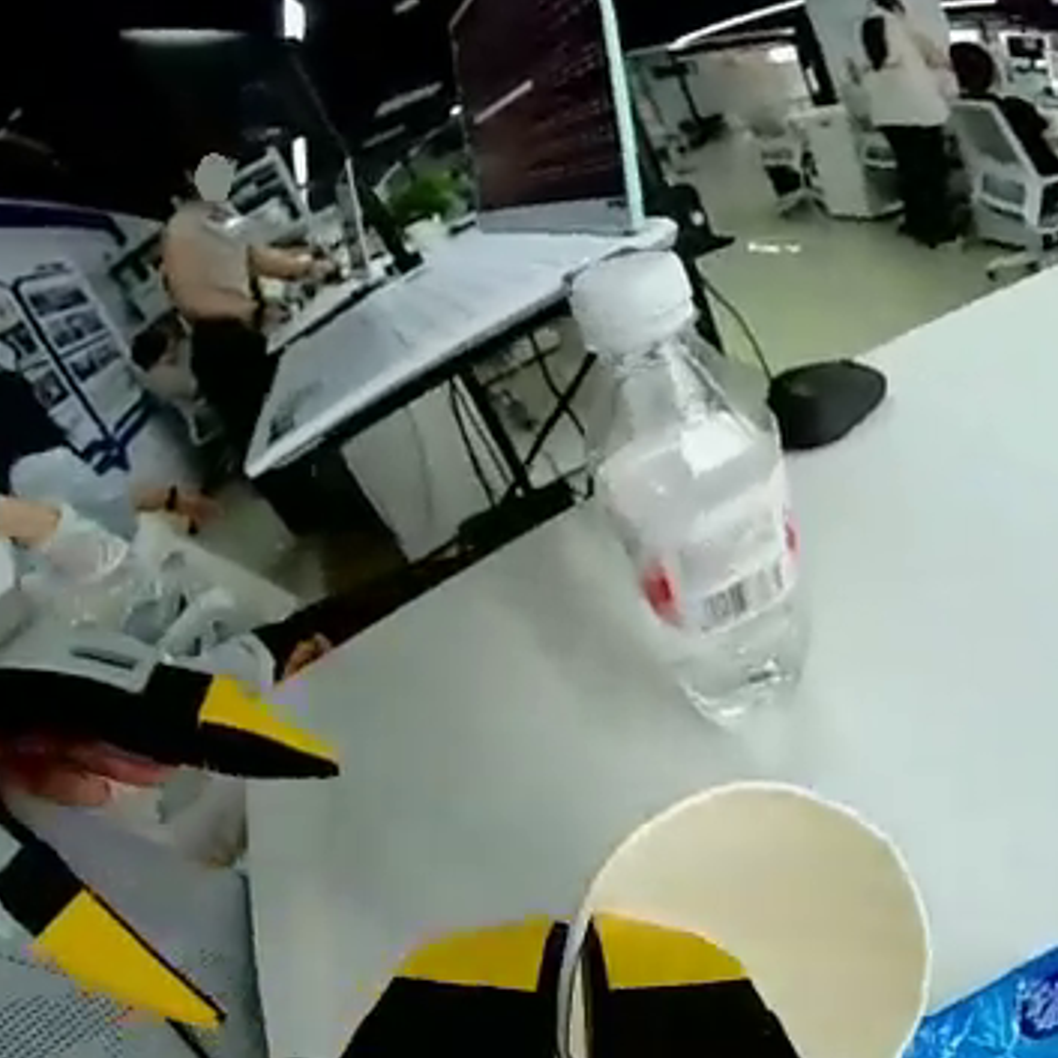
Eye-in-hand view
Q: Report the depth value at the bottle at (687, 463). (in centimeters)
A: Its depth is about 16 cm.
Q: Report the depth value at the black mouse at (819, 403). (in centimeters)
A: Its depth is about 34 cm.
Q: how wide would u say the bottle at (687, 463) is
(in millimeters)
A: It measures about 53 mm.
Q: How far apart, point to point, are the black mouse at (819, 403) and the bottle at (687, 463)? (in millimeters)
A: roughly 236 mm
